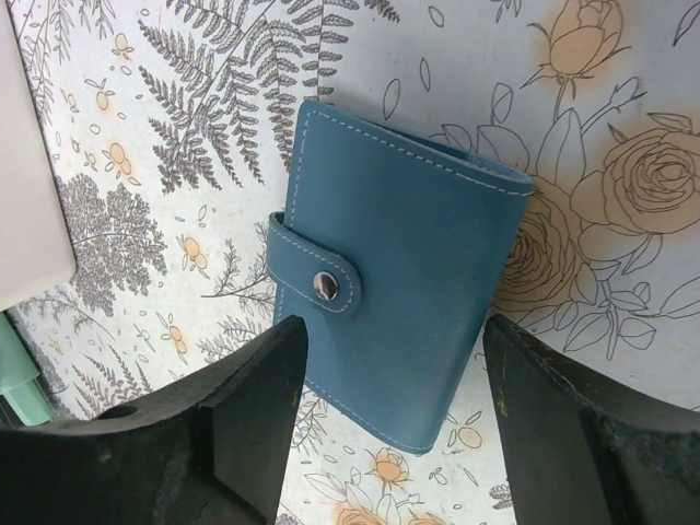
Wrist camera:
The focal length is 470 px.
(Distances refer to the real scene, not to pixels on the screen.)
Query: I'd like to know the distance between the spot at pixel x=467, y=136 and the spot at pixel x=480, y=302.
Result: 4.8 cm
Query: If I'm looking through this camera, how far away is the spot at pixel x=553, y=342?
Result: 13.8 cm
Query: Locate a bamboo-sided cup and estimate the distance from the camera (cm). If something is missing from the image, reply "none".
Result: none
